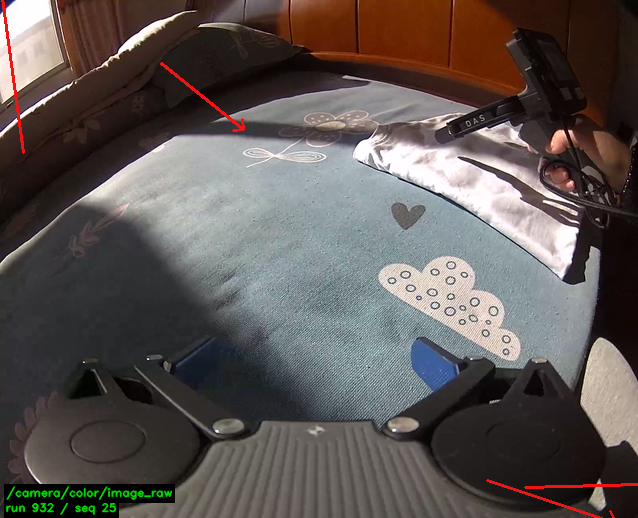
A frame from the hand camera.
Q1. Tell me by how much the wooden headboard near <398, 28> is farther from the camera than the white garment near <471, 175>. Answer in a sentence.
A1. The difference in camera distance, the wooden headboard near <398, 28> minus the white garment near <471, 175>, is 21.6 cm.

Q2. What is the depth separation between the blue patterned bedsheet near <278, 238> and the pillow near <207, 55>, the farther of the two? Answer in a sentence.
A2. The depth of the pillow near <207, 55> exceeds that of the blue patterned bedsheet near <278, 238> by 33.4 cm.

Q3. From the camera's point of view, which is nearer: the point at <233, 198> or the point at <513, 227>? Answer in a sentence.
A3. Between the point at <513, 227> and the point at <233, 198>, the nearer to the camera turns out to be the point at <513, 227>.

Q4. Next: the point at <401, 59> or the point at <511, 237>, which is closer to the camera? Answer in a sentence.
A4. Depth-wise, of the point at <401, 59> and the point at <511, 237>, the nearer is the point at <511, 237>.

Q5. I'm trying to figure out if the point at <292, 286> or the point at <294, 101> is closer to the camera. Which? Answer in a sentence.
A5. Of the point at <292, 286> and the point at <294, 101>, nearest the camera position is the point at <292, 286>.

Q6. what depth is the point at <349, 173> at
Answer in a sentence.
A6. The camera is separated from the point at <349, 173> by 35.2 cm.

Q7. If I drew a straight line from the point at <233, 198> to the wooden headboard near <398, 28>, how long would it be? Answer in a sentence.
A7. The vector from the point at <233, 198> to the wooden headboard near <398, 28> has a length of 59.7 cm.

